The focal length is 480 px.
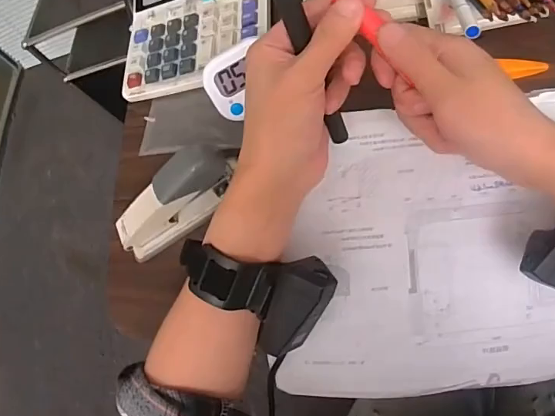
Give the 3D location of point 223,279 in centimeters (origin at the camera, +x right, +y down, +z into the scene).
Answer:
(-3.4, 4.5, 29.4)

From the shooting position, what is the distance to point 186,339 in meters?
0.30

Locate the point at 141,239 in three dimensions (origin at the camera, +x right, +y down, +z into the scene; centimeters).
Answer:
(-11.3, 2.8, 38.2)

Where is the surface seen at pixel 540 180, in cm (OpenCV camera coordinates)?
(13.9, -1.2, 22.4)

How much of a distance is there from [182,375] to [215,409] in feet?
0.10

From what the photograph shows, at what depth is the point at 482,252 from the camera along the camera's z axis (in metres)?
0.29

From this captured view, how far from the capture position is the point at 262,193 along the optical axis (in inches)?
11.13

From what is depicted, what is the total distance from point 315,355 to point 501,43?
0.928ft

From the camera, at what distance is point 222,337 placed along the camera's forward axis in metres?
0.30

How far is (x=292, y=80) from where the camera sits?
26.2 centimetres

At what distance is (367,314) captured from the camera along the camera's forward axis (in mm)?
318

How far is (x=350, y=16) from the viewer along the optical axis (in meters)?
0.25

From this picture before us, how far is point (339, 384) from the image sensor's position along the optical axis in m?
0.32

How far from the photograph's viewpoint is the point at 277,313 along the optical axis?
0.30 meters
